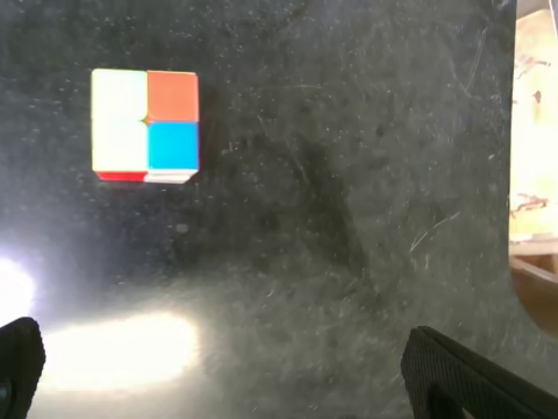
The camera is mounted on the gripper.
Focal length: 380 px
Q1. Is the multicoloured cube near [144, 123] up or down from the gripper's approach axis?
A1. up

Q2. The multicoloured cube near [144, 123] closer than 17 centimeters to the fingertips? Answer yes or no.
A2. yes

